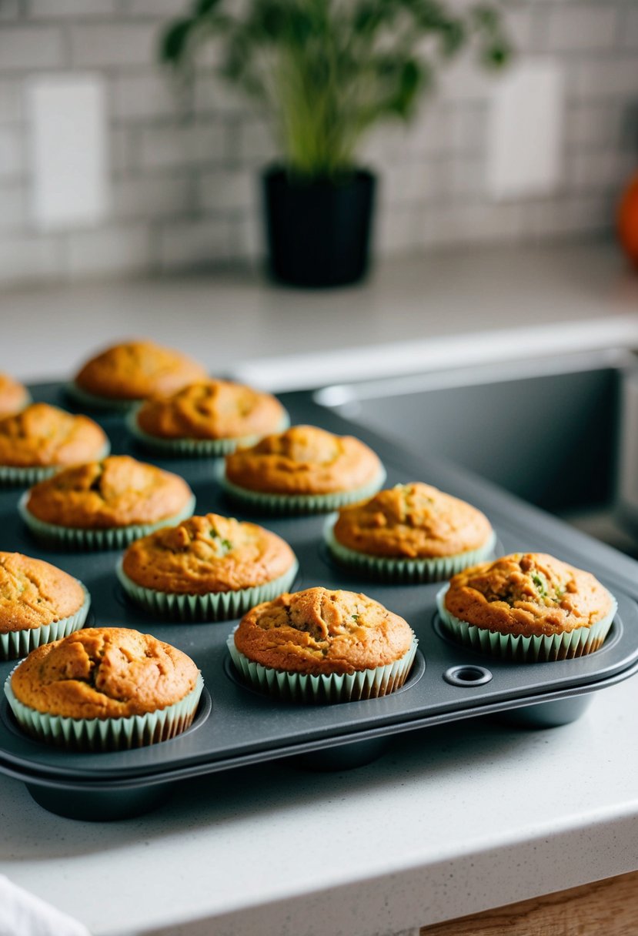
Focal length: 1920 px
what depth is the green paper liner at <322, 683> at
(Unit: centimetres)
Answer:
Measured from the camera, the green paper liner at <322, 683> is 80.2 cm away.
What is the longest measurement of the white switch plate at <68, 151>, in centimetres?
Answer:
The estimated length of the white switch plate at <68, 151> is 10.9 cm.
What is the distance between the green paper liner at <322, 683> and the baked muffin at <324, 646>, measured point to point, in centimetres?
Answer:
The Euclidean distance from the green paper liner at <322, 683> to the baked muffin at <324, 646> measures 1.6 cm.
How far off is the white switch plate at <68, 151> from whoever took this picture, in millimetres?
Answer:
The distance between the lens and the white switch plate at <68, 151> is 1379 mm.
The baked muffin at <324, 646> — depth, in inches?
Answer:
The baked muffin at <324, 646> sits 31.8 in from the camera.
